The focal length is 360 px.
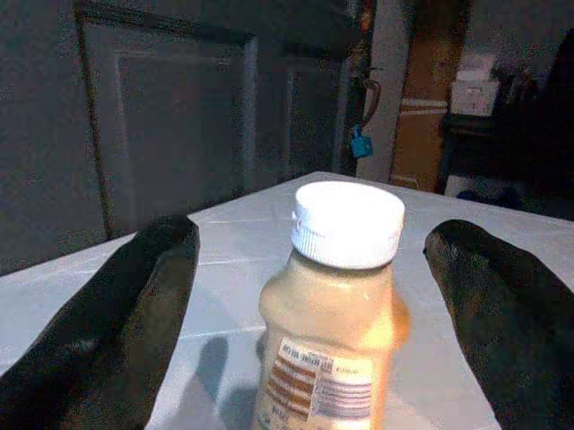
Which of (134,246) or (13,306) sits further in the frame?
(13,306)

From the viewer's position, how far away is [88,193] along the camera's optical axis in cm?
37.1

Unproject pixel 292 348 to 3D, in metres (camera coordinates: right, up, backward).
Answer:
(0.002, -0.050, -0.131)

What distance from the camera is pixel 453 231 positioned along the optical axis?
9.2cm

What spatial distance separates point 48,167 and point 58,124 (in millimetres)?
41

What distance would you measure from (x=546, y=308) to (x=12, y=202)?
1.251ft

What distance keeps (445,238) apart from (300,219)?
0.152ft

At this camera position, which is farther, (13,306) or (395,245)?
(13,306)

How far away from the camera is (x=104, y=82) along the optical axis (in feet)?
1.194

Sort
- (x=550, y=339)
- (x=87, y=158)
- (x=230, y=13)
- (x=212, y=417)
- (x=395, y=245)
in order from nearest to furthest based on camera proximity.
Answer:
1. (x=550, y=339)
2. (x=395, y=245)
3. (x=212, y=417)
4. (x=87, y=158)
5. (x=230, y=13)

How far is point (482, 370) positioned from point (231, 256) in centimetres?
31.0

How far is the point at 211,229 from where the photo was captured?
1.417ft

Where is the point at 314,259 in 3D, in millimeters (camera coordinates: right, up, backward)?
(9, -16, -119)

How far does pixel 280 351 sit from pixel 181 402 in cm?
10.4

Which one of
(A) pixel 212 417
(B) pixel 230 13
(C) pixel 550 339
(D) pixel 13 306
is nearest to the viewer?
(C) pixel 550 339

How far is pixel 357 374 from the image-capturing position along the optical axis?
127mm

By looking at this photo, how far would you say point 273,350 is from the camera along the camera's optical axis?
140 mm

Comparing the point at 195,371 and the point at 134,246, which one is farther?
the point at 195,371

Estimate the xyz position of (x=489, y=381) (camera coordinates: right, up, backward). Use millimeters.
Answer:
(42, -36, -75)

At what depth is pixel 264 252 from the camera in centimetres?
38.7

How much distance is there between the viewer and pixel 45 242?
346 millimetres

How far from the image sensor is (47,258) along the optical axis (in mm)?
352

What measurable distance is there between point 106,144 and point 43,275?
0.465 feet
